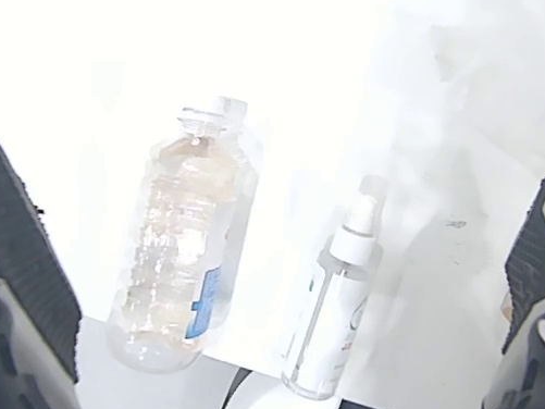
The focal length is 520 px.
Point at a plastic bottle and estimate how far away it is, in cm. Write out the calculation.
Pixel: (341, 277)
Edge pixels: (304, 395), (368, 195)
Apparent span = √((368 − 304)² + (395 − 195)²) = 210 px
True span ≈ 13.8 cm
Distance from the camera = focal length × true span ÷ apparent span = 520 × 13.8 ÷ 210 = 34.2 cm
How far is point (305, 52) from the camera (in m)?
0.352
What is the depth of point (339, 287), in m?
0.331
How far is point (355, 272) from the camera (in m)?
0.335
